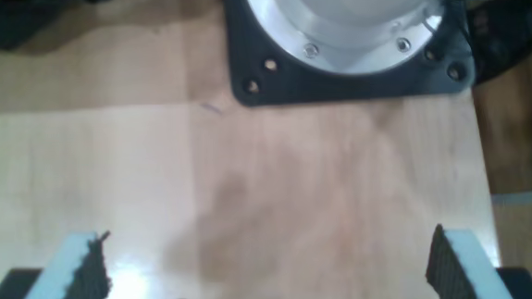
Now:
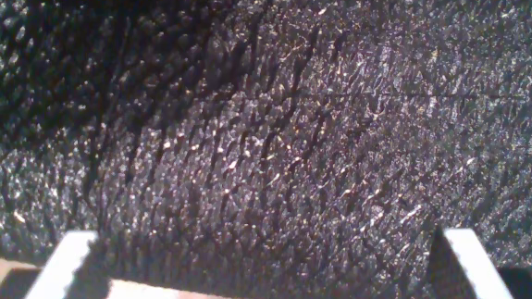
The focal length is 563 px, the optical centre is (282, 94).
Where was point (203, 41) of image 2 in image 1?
out of view
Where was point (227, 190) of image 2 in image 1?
out of view
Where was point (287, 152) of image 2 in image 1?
out of view
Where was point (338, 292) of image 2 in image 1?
out of view
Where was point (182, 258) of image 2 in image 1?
out of view
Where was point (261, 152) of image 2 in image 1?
out of view
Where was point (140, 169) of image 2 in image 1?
out of view
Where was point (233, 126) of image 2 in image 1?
out of view
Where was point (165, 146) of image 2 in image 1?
out of view
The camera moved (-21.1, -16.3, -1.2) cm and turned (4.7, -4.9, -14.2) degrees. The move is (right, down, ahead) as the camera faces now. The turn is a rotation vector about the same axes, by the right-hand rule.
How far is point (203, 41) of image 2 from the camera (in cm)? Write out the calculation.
Match in image 1: out of view, so can't triangulate
Depth by eye ≈ 30.6 cm
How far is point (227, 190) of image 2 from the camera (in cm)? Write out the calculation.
Match in image 1: out of view, so can't triangulate
Depth by eye ≈ 29.0 cm
